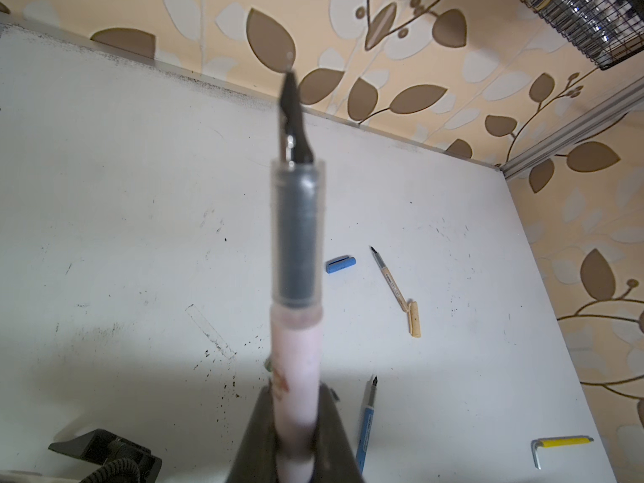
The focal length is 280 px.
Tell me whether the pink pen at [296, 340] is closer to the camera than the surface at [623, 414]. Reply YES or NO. YES
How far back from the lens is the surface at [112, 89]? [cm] 40.9
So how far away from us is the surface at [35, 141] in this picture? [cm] 33.5
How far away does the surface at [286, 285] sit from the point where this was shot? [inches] 2.3
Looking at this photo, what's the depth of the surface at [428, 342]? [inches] 20.3
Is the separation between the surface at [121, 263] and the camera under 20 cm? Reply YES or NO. NO
